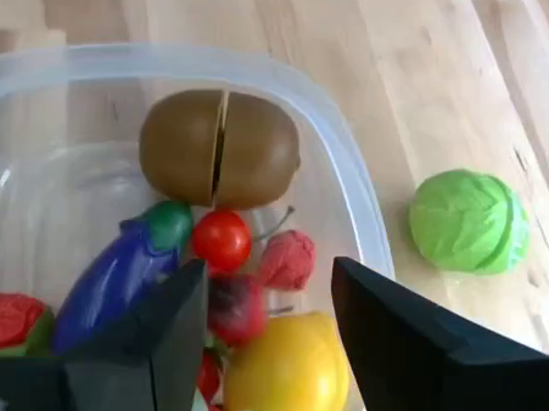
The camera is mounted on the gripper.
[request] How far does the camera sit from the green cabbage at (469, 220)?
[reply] 18.0 centimetres
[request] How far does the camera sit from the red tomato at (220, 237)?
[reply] 14.8 centimetres
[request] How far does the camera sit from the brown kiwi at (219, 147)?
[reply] 14.9 centimetres
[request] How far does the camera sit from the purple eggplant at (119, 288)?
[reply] 12.6 centimetres
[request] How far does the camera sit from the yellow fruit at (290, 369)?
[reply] 12.9 centimetres
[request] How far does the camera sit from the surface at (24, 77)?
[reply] 13.5 centimetres
